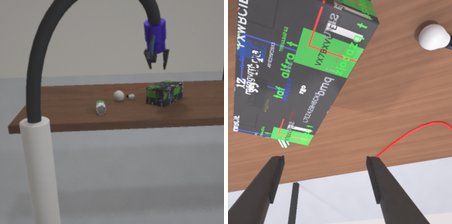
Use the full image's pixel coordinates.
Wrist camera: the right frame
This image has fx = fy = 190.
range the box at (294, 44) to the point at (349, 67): 4.1 centimetres
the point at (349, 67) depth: 13.7 centimetres
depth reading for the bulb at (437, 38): 17.1 centimetres
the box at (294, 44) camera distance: 12.1 centimetres
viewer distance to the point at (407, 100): 26.3 centimetres
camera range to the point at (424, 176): 254.9 centimetres
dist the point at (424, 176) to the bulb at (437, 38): 270.4 centimetres
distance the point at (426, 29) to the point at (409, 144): 22.0 centimetres
